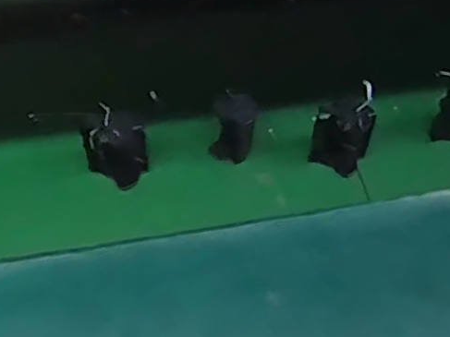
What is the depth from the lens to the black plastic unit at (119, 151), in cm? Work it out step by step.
Edges: (122, 111), (122, 190)
Real size parallel to the image plane ≈ 7.2 cm
Size in the image = 190 − 111 = 79 px
Focal length ≈ 600 px
Depth = focal length × real size / size in the image = 600 × 7.2 / 79 = 54.7 cm
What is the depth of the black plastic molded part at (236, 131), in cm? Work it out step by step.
Edges: (239, 92), (225, 160)
Real size parallel to the image plane ≈ 6.5 cm
Size in the image = √((239 − 225)² + (160 − 92)²) = 69 px
Depth = focal length × real size / size in the image = 600 × 6.5 / 69 = 56.5 cm
